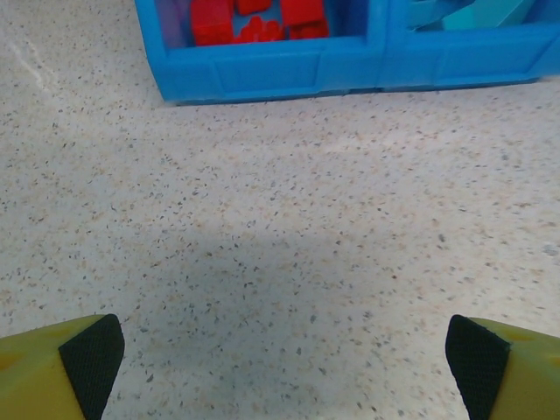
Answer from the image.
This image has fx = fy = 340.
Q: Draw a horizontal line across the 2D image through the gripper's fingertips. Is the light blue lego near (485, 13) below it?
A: No
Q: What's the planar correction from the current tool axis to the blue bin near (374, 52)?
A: Right 55 mm and up 64 mm
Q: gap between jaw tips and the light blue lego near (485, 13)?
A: 310 mm
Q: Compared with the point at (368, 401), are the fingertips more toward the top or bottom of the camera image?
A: Top
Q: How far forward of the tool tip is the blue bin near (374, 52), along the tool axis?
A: 171 mm
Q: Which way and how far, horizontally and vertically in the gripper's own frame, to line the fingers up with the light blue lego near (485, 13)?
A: Right 160 mm and up 90 mm
